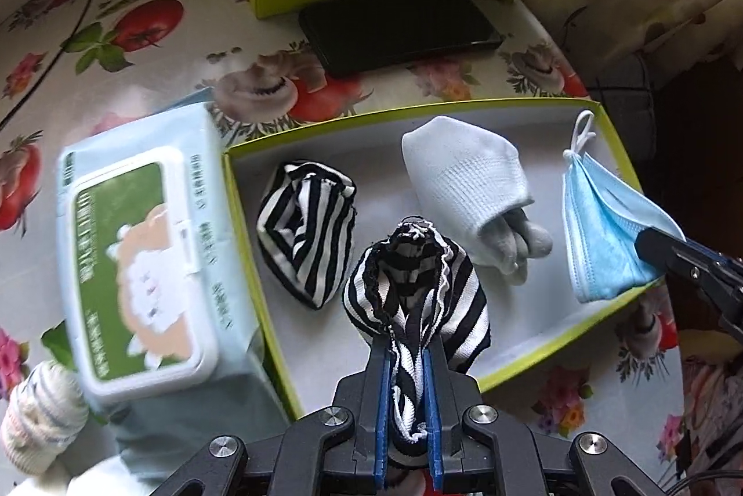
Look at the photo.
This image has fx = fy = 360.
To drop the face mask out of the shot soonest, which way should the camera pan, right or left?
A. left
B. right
A
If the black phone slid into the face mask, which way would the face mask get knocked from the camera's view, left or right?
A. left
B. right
B
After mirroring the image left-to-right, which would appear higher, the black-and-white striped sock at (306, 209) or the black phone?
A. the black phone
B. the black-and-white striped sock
A
